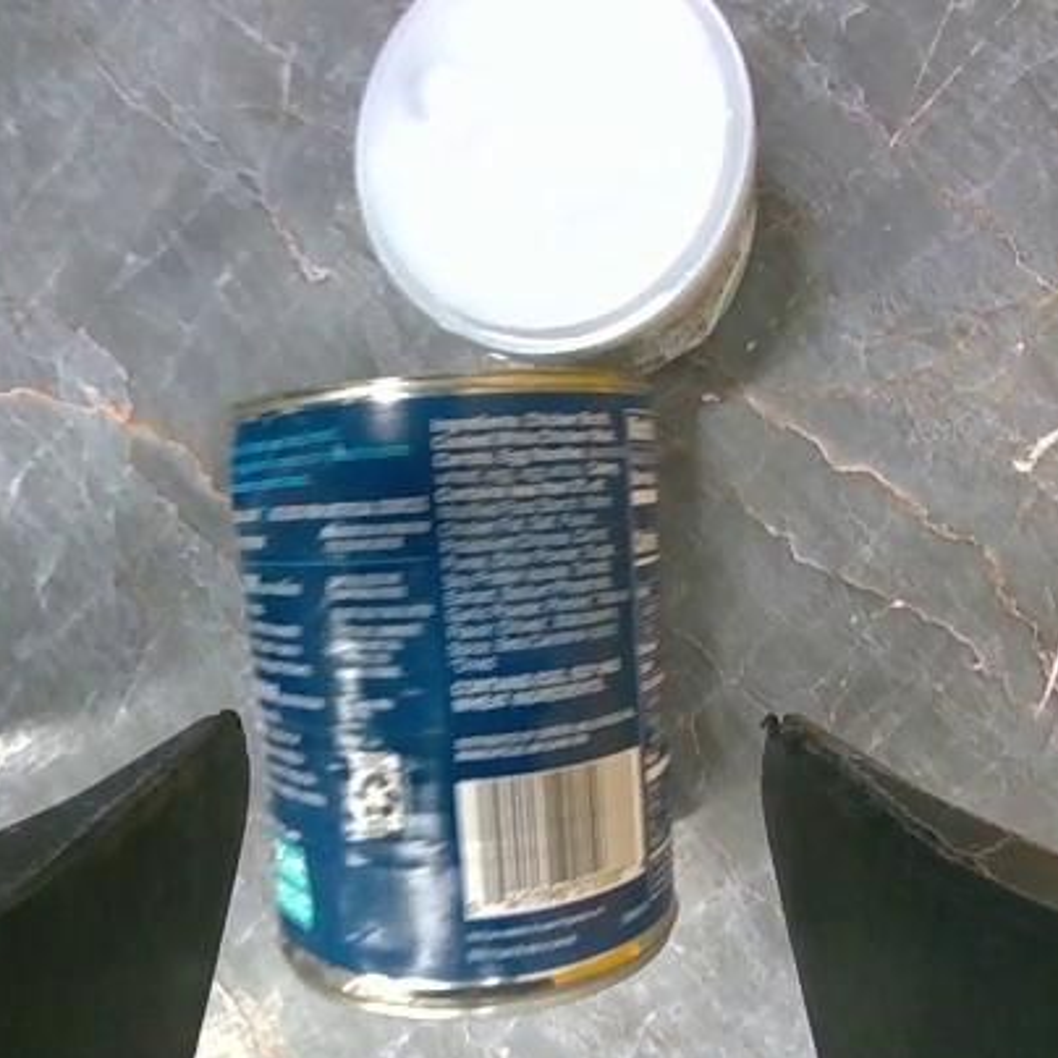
**Is the tin more than 3 cm wide, edge to edge? Reply YES or NO.**
YES

**Guess the length of the tin. (Unit: cm) Reply in plain English.**
The overall length of the tin works out to 10.7 cm.

**Depth estimate for the short green-labelled white-lidded can, please. (Unit: cm) Reply in plain English.**
The short green-labelled white-lidded can lies at roughly 16.7 cm from the camera.

